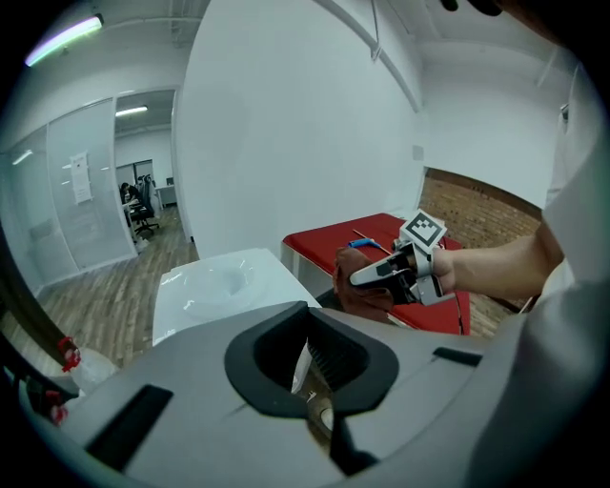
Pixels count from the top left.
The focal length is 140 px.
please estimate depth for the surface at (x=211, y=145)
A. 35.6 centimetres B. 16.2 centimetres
A

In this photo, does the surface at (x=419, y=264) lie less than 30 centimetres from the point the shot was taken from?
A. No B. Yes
B

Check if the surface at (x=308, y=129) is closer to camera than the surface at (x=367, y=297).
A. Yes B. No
B

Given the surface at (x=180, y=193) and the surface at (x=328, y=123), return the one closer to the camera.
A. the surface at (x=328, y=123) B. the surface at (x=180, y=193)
A

